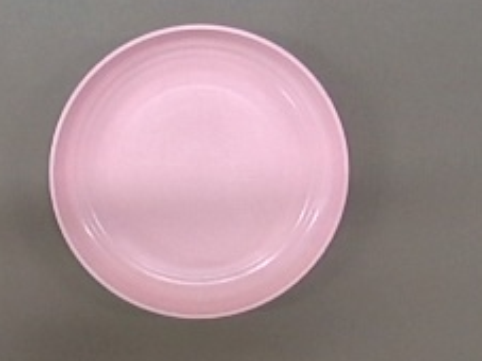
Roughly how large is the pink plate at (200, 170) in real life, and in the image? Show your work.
Actual size ≈ 20.0 cm
Opposite edges: (47, 170), (349, 170)
Apparent size = 349 − 47 = 302 px
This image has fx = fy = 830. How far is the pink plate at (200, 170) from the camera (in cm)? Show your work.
Distance from the camera = focal length × actual size / apparent size = 830 × 20.0 / 302 = 55.0 cm
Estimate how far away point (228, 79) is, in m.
0.549
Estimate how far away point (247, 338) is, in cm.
60.1
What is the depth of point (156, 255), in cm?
57.9
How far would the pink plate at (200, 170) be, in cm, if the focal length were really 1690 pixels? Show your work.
Distance from the camera = focal length × actual size / apparent size = 1690 × 20.0 / 302 = 111.9 cm
